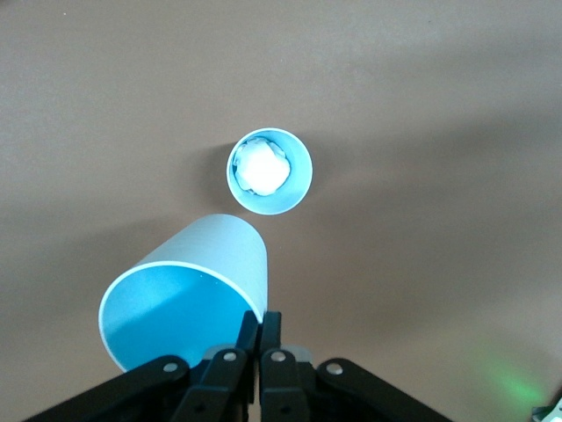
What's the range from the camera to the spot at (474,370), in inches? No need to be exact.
about 20 in
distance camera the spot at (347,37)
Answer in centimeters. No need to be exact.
about 36 cm
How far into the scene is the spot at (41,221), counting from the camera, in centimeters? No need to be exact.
about 34 cm
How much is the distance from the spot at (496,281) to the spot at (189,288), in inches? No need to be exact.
about 18 in
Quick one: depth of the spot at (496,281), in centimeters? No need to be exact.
about 49 cm
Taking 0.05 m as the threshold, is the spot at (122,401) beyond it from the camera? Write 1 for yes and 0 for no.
1
